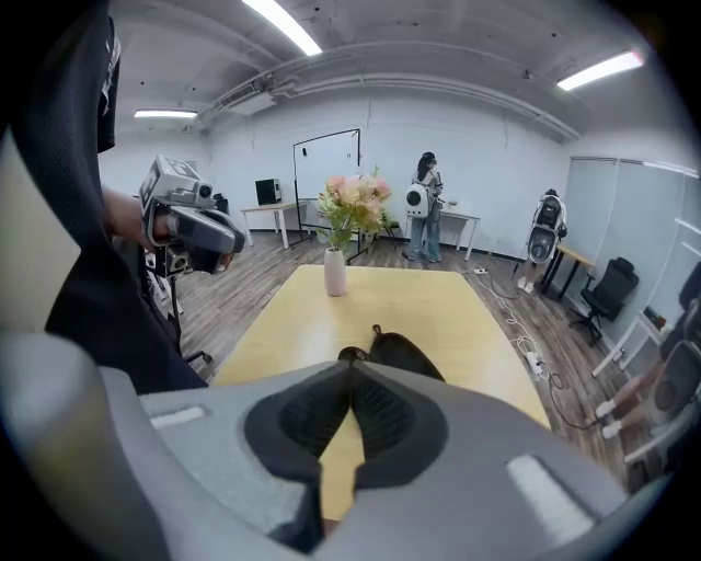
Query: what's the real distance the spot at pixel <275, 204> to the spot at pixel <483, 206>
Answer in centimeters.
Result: roughly 394.7cm
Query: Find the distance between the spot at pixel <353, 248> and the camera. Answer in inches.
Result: Looks like 112.8in.
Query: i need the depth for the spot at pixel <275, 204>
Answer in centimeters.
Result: Its depth is about 292.2cm.
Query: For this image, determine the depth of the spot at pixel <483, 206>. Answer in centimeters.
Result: The depth is 241.6cm.
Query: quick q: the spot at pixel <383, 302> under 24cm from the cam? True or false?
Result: false
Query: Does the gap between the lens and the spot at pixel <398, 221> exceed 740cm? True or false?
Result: false
